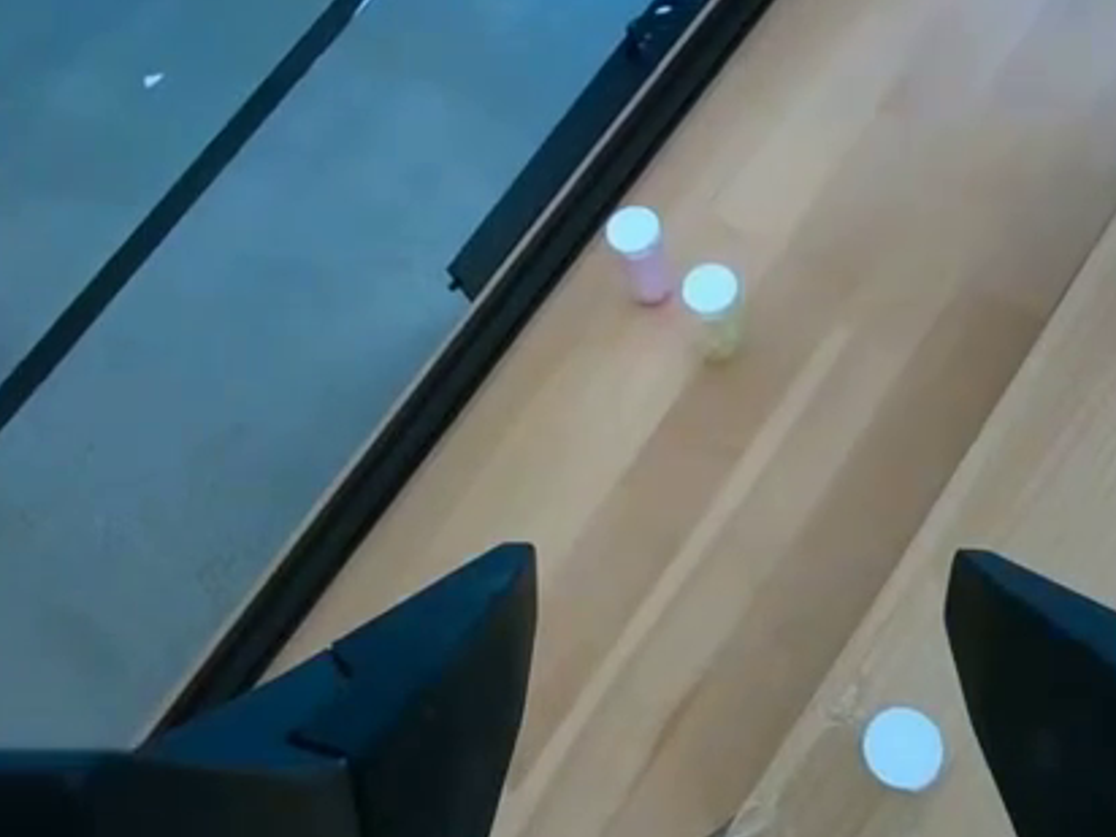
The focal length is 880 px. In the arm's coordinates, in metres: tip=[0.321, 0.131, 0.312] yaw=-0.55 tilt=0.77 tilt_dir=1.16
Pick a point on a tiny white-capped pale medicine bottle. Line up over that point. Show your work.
Tiny white-capped pale medicine bottle: pixel (632, 231)
Going straight down, the gripper lands at: (782, 751)
Error right in the image ≈ -0.062 m
Error up in the image ≈ 0.244 m
Image right, in the arm's axes = (cos(yaw), sin(yaw)) = (cos(-0.55), sin(-0.55)) = (0.853, -0.523)
Image up, in the arm's axes = (-sin(yaw), cos(yaw)) = (0.523, 0.853)
Move = error right × image right + error up × image up = -0.062 × (0.853, -0.523) + 0.244 × (0.523, 0.853) = (0.075, 0.241) m
Target = tip + move = (0.321, 0.131) + (0.075, 0.241) = (0.396, 0.372) m
Distance to move = √(0.075² + 0.241²) = 0.252 m
Already lined up (within 0.02 m)? 0.252 ≥ 0.02, so no
